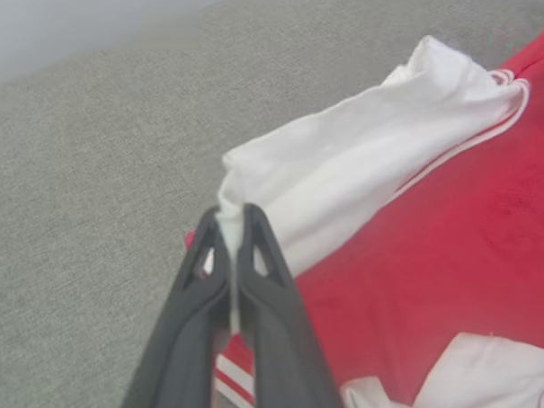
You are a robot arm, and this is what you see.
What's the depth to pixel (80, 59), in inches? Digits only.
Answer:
15.5
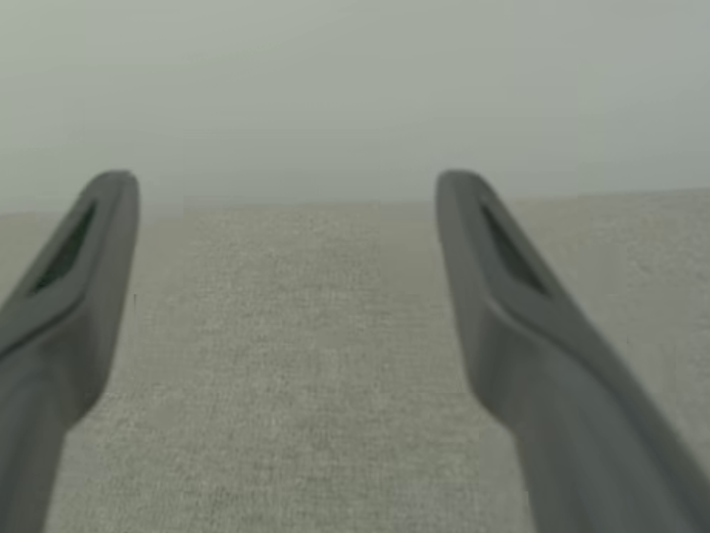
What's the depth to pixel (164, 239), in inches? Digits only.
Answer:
17.6
